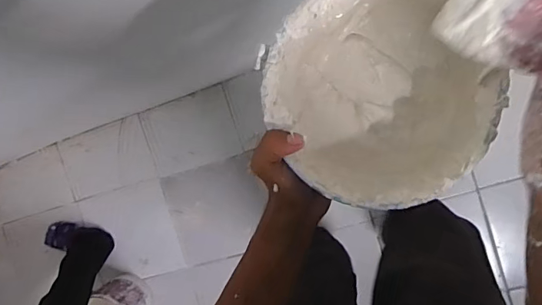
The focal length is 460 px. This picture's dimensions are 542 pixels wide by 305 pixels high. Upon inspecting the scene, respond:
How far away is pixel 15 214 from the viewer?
4.699ft

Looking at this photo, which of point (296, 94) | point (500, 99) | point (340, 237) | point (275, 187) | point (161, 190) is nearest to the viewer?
point (500, 99)

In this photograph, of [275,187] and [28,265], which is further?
[28,265]

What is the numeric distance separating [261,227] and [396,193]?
132 mm

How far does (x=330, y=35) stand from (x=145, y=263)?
3.882 ft

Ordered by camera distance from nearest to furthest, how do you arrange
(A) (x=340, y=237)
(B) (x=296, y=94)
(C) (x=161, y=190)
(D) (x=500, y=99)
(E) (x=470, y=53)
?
1. (E) (x=470, y=53)
2. (D) (x=500, y=99)
3. (B) (x=296, y=94)
4. (A) (x=340, y=237)
5. (C) (x=161, y=190)

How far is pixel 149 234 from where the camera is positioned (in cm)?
143.5

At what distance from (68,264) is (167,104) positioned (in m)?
0.542

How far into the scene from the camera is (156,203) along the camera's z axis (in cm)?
143.2

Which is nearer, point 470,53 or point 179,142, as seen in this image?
point 470,53

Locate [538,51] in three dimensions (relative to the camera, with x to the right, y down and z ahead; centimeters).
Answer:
(16.7, -6.3, 29.5)

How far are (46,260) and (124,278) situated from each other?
0.966 feet

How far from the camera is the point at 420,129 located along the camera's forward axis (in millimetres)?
421

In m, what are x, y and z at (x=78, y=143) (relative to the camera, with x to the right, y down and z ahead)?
(-0.611, -0.029, 1.433)

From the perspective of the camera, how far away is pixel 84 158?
1416 mm

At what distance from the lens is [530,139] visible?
31.4 cm

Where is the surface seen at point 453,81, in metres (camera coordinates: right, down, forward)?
(0.159, -0.062, 0.408)

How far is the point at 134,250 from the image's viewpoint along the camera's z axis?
1.435 meters

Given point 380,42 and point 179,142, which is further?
point 179,142

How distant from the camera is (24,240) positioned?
1.453 meters

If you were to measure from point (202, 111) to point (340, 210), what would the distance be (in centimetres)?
49.6

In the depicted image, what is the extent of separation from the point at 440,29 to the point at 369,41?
0.112 metres

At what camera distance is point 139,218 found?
4.712 ft
